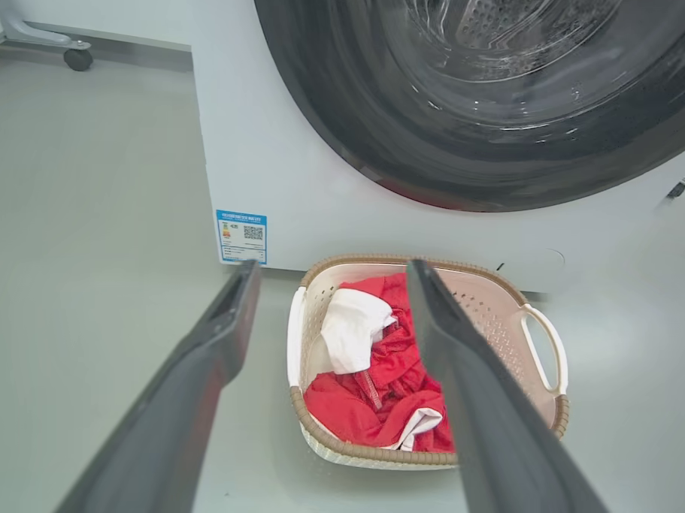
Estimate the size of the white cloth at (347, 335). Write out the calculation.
Actual size ≈ 9.6 cm
Endpoints: (331, 364), (371, 295)
Size in the image = √((371 - 331)² + (364 - 295)²) = 80 px
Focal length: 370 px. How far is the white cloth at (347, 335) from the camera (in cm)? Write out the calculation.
Depth = focal length × actual size / size in the image = 370 × 9.6 / 80 = 44.4 cm
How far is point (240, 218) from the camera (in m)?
0.518
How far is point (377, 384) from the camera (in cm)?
43.2
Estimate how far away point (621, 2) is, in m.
0.344
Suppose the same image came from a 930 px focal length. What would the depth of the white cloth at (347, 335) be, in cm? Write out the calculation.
Depth = focal length × actual size / size in the image = 930 × 9.6 / 80 = 111.6 cm
